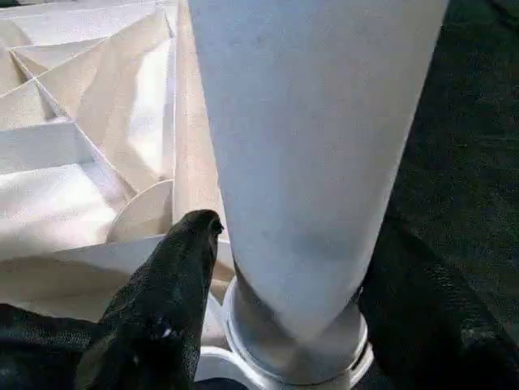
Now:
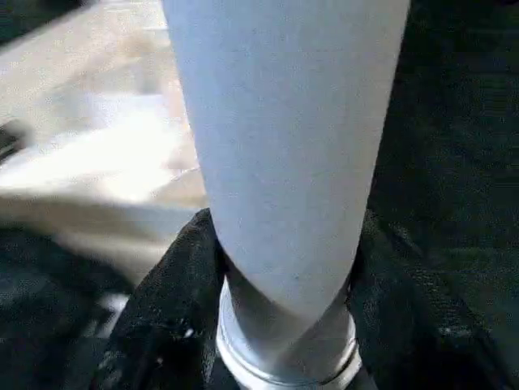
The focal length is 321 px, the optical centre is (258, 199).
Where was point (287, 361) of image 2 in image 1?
moved
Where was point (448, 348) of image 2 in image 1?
on the gripper
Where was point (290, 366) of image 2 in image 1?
moved
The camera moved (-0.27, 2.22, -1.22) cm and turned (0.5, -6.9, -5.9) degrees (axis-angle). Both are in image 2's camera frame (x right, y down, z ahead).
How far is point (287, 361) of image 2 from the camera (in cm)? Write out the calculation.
Same point in image 1: it moved, so can't triangulate
Depth ~ 9.4 cm
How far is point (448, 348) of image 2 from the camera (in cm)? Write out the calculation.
Same point in image 1: it moves with the camera, so can't triangulate
Depth ~ 5.2 cm
